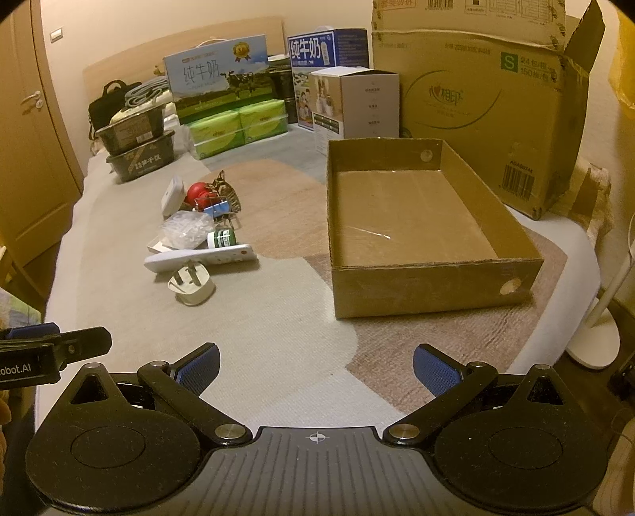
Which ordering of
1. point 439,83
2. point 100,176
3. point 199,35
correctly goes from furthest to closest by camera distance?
point 199,35 → point 100,176 → point 439,83

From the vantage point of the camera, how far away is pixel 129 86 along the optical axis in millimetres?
1153

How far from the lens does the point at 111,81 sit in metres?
1.11

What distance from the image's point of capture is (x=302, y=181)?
0.51 meters

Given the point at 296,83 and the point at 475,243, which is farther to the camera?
the point at 296,83

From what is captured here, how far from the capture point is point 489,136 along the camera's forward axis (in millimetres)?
376

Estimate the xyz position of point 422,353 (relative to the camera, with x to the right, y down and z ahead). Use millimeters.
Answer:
(44, 32, 114)

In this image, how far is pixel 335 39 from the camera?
475mm

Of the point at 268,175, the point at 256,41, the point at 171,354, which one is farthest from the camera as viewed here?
the point at 256,41

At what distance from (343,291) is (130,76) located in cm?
180.0

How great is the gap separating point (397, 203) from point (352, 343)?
249mm

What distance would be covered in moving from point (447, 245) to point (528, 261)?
12.9cm

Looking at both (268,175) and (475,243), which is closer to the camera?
(475,243)

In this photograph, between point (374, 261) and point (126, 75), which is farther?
point (126, 75)

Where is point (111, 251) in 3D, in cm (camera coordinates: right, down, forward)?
(-34.8, -4.1, 41.9)

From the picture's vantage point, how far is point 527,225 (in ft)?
1.21

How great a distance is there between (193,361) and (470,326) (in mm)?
253

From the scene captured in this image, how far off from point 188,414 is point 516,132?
490 millimetres

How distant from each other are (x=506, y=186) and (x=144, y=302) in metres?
0.55

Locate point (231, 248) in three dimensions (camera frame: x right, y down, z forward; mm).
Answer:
(-96, -30, 331)

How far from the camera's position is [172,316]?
0.30 m

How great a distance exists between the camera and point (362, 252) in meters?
0.35

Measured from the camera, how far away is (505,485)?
3.5cm
